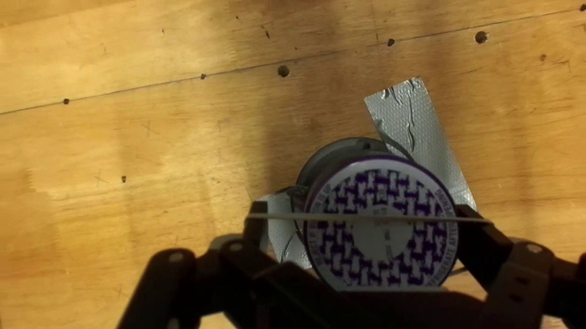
(1) Tell me the distance from the viewpoint to the surface at (248, 25). No need to be exact.
Solution: Around 29cm
(2) In this photo, does the surface at (406, 86) lie less than 10cm from the point the shot was taken from?
Solution: No
(3) Please report the distance between the lens and the surface at (459, 186). No need to be exact.
Solution: Around 27cm
(4) Between the surface at (317, 136) and the surface at (248, 25), what's the distance? No need to be exact.
Solution: Around 11cm
